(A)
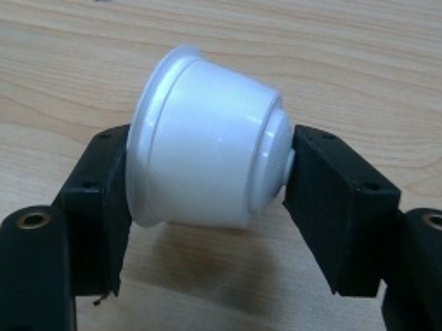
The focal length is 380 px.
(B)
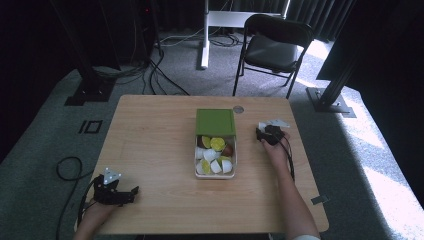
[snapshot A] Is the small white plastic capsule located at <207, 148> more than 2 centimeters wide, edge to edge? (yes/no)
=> Yes
